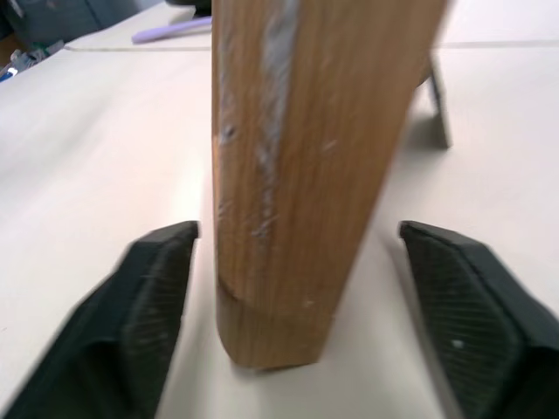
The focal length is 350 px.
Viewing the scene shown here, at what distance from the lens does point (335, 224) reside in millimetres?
67

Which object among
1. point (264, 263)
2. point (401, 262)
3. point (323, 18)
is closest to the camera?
point (323, 18)

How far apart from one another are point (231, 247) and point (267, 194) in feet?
0.050

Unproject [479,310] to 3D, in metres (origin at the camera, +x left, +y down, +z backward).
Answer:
(-0.038, 0.019, -0.063)

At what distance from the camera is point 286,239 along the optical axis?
0.220 feet

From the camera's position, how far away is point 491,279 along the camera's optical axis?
0.064 m

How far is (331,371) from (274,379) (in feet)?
0.050

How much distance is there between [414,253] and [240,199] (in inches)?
2.03

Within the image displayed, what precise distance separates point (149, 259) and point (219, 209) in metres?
0.018

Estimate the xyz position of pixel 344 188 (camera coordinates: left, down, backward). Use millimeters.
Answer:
(-13, -4, -64)

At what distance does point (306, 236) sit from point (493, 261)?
38 mm

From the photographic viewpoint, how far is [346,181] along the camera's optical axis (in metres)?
0.063

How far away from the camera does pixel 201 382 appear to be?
0.308 ft

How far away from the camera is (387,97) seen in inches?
2.23

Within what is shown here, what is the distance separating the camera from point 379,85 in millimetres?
55

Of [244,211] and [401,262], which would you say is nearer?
[244,211]

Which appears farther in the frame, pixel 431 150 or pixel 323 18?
pixel 431 150

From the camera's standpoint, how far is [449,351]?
0.236 ft

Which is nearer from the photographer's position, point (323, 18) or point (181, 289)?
point (323, 18)

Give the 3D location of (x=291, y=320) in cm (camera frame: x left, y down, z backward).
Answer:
(-0.4, 2.5, -7.8)

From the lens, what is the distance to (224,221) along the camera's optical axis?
7.0cm

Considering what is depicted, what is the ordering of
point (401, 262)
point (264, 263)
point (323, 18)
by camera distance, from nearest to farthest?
point (323, 18), point (264, 263), point (401, 262)

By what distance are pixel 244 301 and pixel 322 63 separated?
5.0cm
